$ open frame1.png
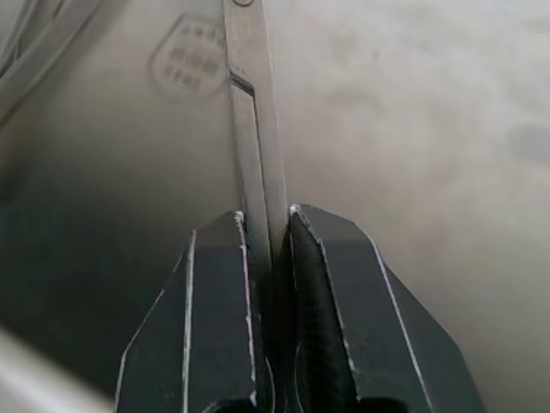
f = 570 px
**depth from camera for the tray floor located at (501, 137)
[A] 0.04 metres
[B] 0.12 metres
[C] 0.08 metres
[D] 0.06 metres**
B

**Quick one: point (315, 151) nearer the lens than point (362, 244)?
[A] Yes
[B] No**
B

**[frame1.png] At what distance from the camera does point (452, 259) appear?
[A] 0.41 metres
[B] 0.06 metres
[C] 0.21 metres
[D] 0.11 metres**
D

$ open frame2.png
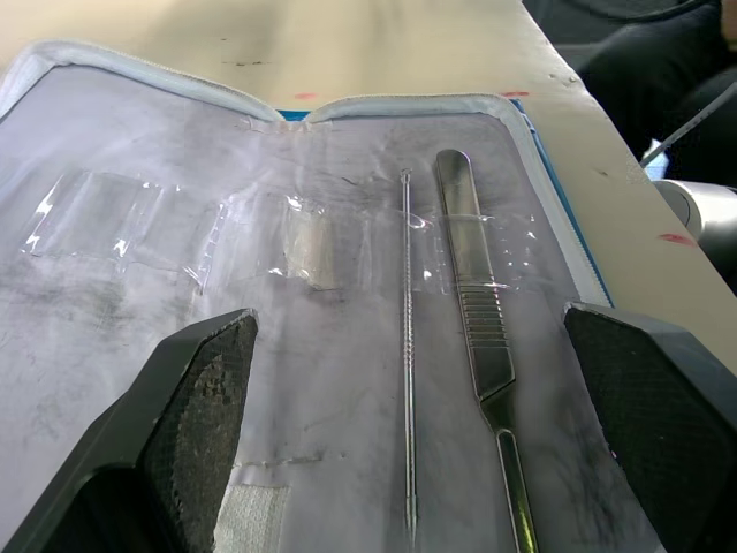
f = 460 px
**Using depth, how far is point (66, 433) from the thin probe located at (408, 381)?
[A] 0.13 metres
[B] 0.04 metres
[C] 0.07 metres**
C

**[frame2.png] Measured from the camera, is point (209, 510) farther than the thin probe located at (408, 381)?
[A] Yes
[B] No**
B

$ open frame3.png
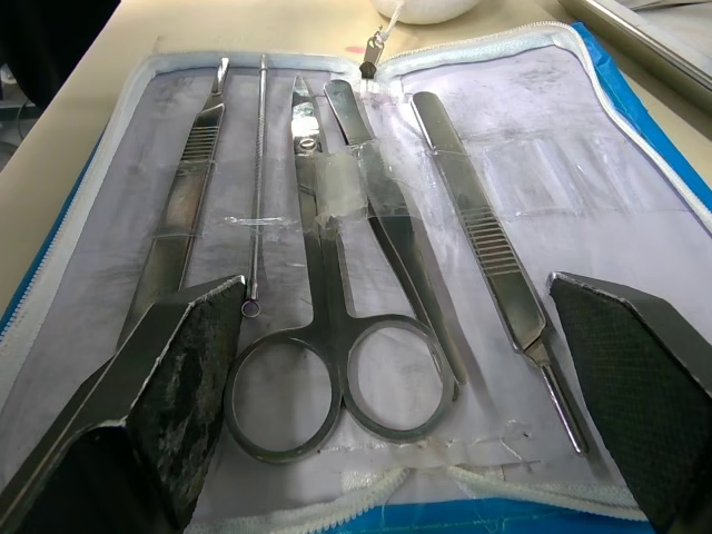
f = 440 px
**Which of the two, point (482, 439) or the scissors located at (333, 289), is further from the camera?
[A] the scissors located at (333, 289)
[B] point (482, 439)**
A

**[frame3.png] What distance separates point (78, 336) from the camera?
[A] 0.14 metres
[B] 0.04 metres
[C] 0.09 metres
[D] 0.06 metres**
C

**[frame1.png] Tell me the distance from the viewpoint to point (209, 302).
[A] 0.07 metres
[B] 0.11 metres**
A

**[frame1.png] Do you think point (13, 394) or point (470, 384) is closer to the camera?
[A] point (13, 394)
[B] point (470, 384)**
B

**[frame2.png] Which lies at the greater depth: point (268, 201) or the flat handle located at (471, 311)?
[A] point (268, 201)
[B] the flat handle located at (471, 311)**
A

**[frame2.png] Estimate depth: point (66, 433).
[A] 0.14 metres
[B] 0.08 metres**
B

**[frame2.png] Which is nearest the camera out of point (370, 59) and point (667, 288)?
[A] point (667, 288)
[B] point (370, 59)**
A

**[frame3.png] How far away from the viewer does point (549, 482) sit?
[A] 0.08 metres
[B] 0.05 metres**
A

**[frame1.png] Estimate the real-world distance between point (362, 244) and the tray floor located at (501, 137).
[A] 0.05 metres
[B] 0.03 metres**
A

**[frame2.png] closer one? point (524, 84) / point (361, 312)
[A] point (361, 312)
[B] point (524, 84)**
A

